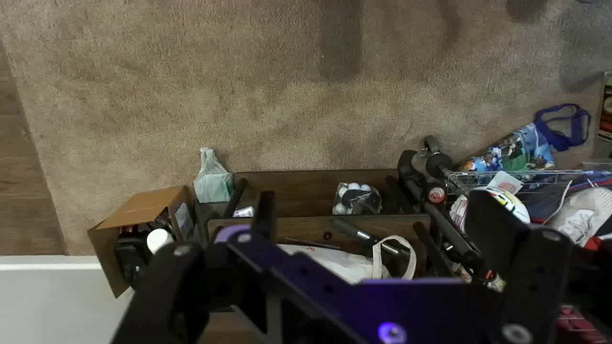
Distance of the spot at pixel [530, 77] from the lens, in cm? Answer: 87.6
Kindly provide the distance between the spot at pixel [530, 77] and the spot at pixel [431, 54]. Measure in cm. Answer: 26.0
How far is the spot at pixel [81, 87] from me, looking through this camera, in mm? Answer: 886
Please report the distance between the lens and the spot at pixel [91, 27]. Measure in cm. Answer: 83.6
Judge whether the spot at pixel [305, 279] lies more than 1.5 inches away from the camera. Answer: Yes.
